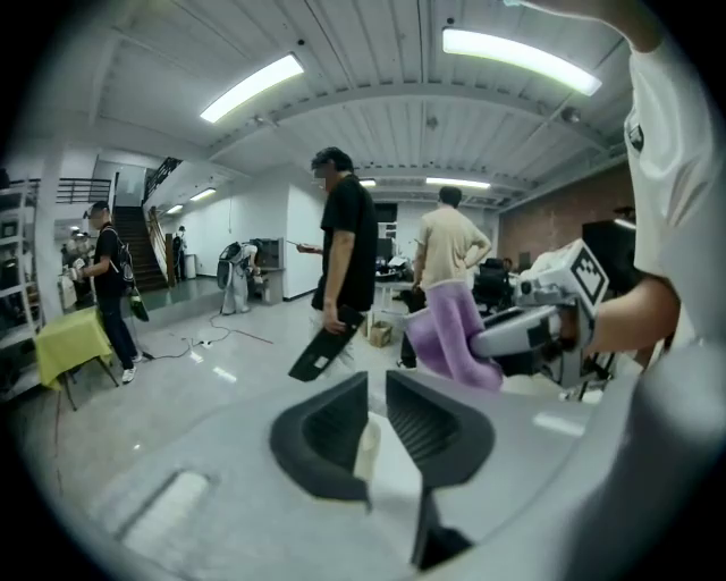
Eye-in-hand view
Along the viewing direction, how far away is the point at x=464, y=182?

Around 111.2 inches.

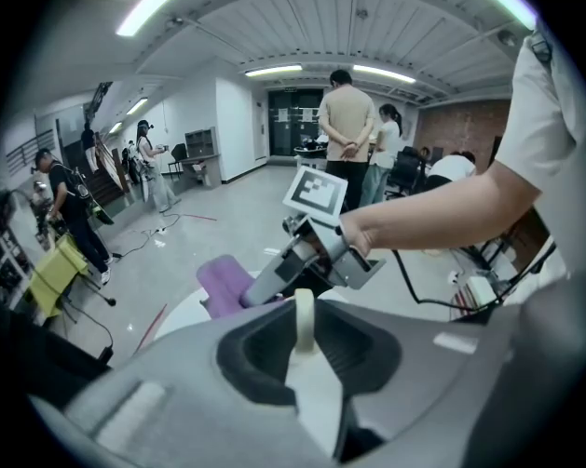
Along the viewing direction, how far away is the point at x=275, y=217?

Around 76.1 inches.

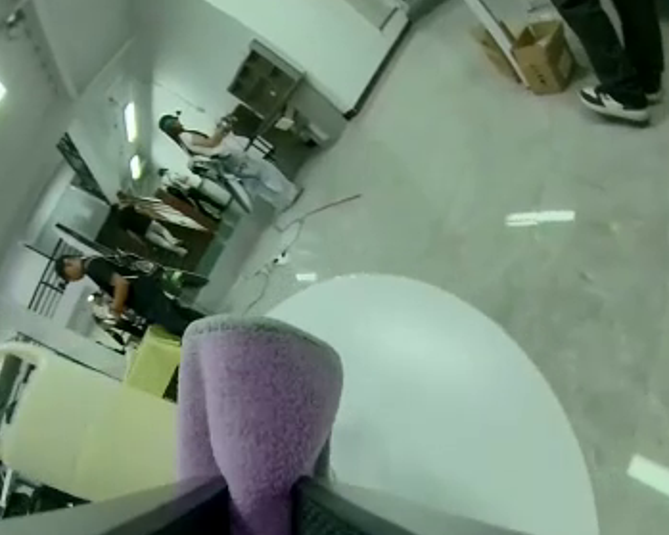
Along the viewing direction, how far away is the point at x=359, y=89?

Around 132.3 inches.

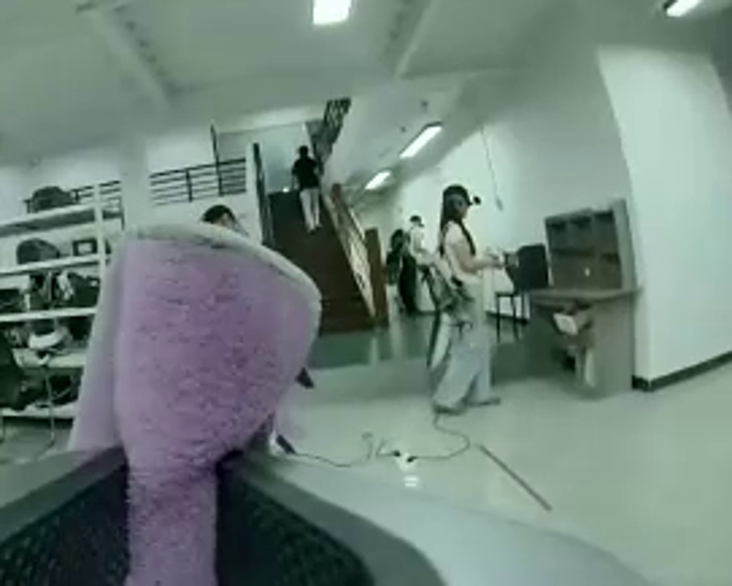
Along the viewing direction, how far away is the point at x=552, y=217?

Around 156.1 inches.

